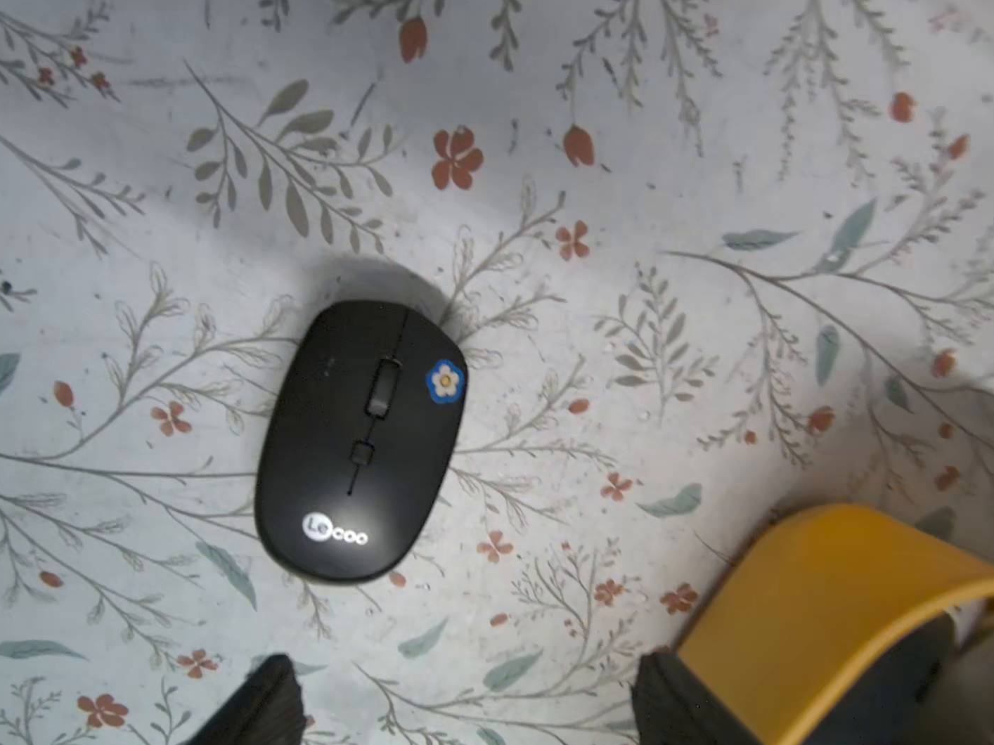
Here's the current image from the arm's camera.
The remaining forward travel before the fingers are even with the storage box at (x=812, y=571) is seven centimetres.
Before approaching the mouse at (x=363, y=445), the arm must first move three centimetres to the left and one centimetre up.
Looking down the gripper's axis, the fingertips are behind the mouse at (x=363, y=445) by six centimetres.
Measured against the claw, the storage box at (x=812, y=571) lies right.
